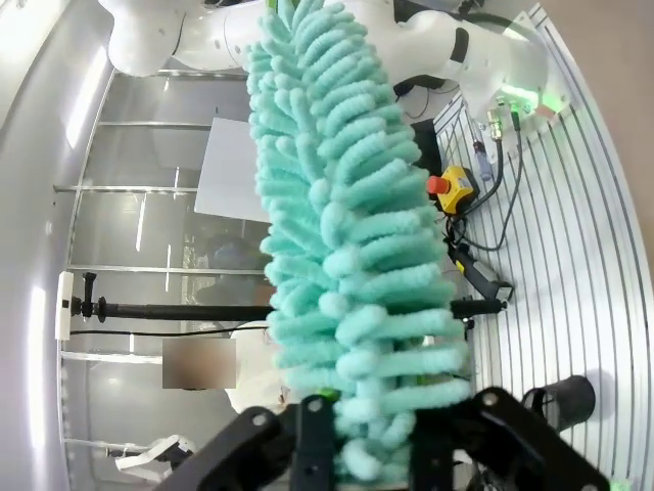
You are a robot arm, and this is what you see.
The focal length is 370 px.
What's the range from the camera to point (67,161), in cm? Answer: 227.5 cm
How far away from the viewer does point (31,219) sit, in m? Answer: 1.838 m
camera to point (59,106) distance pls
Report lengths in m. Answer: 2.062 m
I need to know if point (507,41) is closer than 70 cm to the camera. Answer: yep
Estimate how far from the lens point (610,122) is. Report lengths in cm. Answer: 29.1 cm
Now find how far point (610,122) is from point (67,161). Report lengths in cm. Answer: 310.9 cm
